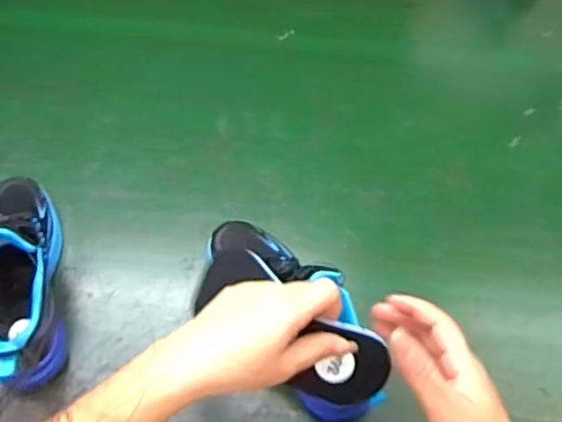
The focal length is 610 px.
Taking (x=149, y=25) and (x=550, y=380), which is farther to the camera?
(x=149, y=25)

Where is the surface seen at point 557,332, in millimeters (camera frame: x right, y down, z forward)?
(316, 137, 751)

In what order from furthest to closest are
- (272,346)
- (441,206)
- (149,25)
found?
1. (149,25)
2. (441,206)
3. (272,346)

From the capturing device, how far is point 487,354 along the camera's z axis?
0.72 meters

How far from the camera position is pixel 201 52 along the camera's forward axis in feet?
2.96

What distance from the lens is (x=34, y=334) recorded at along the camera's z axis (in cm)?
60.3

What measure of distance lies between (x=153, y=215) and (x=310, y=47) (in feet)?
1.21

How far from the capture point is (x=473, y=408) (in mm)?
400

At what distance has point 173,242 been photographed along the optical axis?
2.478ft

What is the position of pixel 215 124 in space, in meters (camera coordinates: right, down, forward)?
(-0.091, -0.121, 0.840)

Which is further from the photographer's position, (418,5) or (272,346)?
(418,5)

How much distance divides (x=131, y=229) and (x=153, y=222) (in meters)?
0.03

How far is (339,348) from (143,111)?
1.682ft

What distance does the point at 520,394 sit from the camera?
27.59 inches

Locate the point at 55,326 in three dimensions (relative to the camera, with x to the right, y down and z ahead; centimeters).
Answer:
(-23.8, 12.1, 64.1)

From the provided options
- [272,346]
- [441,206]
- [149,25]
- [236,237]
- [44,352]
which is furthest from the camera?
[149,25]

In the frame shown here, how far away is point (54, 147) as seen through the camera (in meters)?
0.80

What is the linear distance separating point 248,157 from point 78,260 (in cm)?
25.9

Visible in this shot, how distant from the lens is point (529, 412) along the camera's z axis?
27.33 inches

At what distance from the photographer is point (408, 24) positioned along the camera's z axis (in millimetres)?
937

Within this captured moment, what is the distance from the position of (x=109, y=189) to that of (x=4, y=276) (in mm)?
174

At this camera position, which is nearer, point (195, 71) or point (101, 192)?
point (101, 192)

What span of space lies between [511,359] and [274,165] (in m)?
0.36
